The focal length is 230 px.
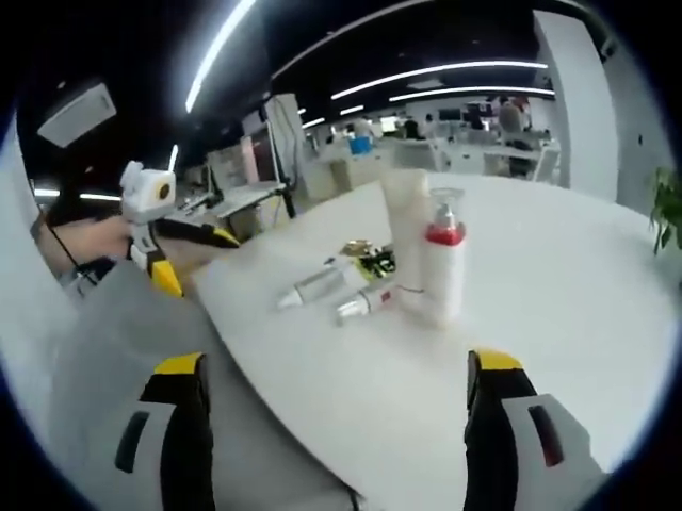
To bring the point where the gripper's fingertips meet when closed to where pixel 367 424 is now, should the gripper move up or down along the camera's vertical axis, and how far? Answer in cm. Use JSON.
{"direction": "down", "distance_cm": 10.8}

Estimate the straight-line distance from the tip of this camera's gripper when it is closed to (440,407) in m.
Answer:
0.136

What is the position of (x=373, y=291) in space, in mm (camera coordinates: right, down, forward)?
(52, 48, 316)

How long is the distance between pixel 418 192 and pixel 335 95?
532.2cm

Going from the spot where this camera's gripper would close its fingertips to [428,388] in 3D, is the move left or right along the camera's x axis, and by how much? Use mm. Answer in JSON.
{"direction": "right", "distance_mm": 85}

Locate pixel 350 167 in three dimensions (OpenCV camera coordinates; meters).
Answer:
(0.192, -1.282, 3.049)

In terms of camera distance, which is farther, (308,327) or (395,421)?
(308,327)

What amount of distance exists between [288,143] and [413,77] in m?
3.067

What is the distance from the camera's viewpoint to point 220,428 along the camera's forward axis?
7.26 inches

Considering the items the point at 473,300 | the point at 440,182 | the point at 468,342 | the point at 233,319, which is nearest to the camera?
the point at 468,342

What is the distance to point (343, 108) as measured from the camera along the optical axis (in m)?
4.285

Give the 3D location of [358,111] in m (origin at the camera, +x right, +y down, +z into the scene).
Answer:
(0.485, -3.235, 4.236)

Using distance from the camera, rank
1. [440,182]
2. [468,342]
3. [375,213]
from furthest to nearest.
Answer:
1. [440,182]
2. [375,213]
3. [468,342]

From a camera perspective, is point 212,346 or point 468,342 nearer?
point 468,342

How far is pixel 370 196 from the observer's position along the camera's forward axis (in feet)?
2.887

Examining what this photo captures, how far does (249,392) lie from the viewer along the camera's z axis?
0.237 m

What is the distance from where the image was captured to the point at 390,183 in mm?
239

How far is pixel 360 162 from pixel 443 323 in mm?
2998

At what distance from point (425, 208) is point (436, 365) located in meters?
0.174

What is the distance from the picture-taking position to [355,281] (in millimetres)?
397

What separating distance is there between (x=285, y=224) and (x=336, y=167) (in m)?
2.897

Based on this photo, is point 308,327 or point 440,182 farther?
point 440,182

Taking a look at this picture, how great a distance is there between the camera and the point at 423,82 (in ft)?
11.101

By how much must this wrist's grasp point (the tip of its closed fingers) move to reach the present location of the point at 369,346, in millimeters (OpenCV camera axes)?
(29, 56, 138)

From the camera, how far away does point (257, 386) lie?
0.781ft

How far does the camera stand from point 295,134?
13.785 feet

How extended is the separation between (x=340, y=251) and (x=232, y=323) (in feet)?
0.905
